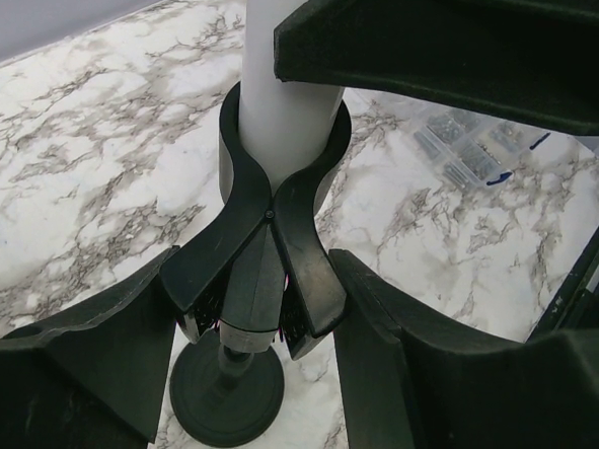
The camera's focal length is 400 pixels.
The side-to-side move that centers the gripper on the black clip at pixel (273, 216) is 0.005 m right.
